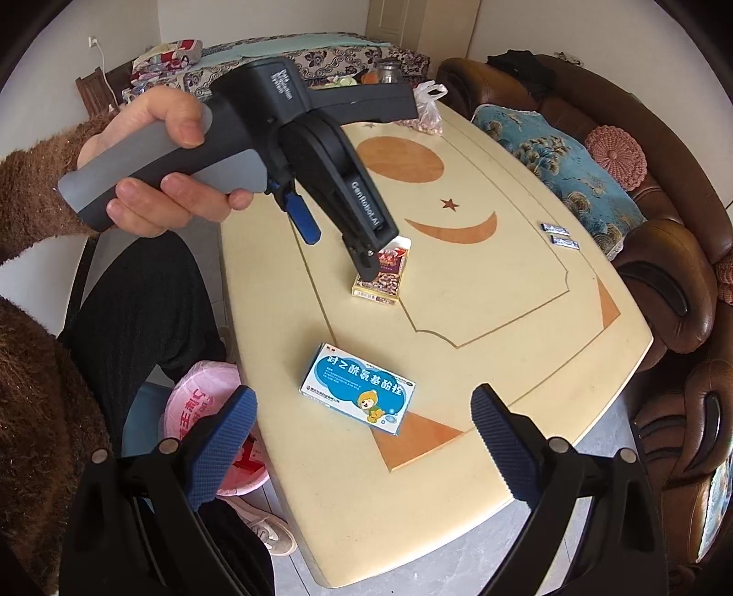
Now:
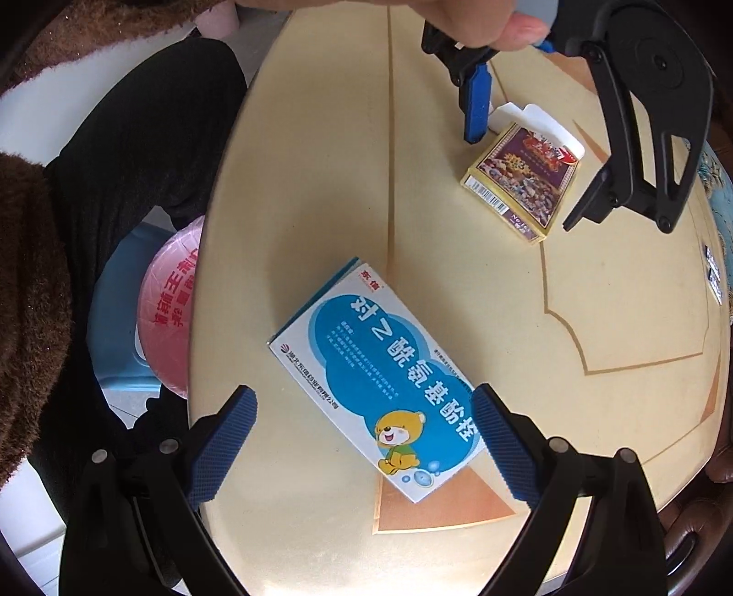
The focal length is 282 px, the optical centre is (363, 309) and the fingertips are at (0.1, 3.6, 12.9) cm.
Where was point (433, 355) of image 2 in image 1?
[367, 366]
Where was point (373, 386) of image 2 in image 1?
[349, 387]
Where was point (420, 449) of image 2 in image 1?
[381, 405]
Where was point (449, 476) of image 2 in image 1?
[402, 414]
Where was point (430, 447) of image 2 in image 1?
[385, 403]
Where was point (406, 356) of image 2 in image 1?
[356, 371]
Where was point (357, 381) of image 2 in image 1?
[342, 387]
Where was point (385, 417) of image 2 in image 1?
[360, 397]
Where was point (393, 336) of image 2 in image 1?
[348, 365]
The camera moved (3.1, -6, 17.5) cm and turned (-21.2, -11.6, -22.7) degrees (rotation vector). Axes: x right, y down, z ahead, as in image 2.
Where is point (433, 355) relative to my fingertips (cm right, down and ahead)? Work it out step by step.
Match in image 1: (367, 366)
Lens distortion: small
Corrected for the turn = (367, 366) rotated by (21.2, 11.6, 22.7) degrees = (422, 272)
Disparity in y = 272 - 355 = -83 px
Pixels from centre = 272 - 309 = -37 px
Depth = (focal length * move down - pixels from centre * move ahead) / disparity = (282 * (-6) - (-37) * 17.5) / (-83) = (-1692 - (-647.5)) / (-83) = -1044.5 / (-83) = 12.6 cm
Right of the camera = (x - centre x) * depth / focal length = (433 - 363) * 12.6 / 282 = 3.1 cm
Down from the camera = (y - centre y) * depth / focal length = (355 - 309) * 12.6 / 282 = 2.1 cm
From the fingertips = (right, down, depth) - fingertips = (3.1, 2.1, 12.6) - (0.1, 3.6, 12.9) = (3.0, -1.5, -0.3) cm
Would closing now pinch that exact spot? maybe
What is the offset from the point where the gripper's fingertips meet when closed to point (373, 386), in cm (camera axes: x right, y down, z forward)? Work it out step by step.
Match in image 1: (349, 387)
Lens distortion: small
Corrected for the turn = (349, 387) rotated by (21.2, 11.6, 22.7) degrees = (397, 283)
Disparity in y = 283 - 386 = -103 px
Pixels from centre = 283 - 309 = -26 px
Depth = (focal length * move down - pixels from centre * move ahead) / disparity = (282 * (-6) - (-26) * 17.5) / (-103) = (-1692 - (-455)) / (-103) = -1237 / (-103) = 12.0 cm
Right of the camera = (x - centre x) * depth / focal length = (373 - 363) * 12.0 / 282 = 0.4 cm
Down from the camera = (y - centre y) * depth / focal length = (386 - 309) * 12.0 / 282 = 3.3 cm
From the fingertips = (right, down, depth) - fingertips = (0.4, 3.3, 12.0) - (0.1, 3.6, 12.9) = (0.3, -0.3, -0.9) cm
Would closing now pinch that exact spot? yes
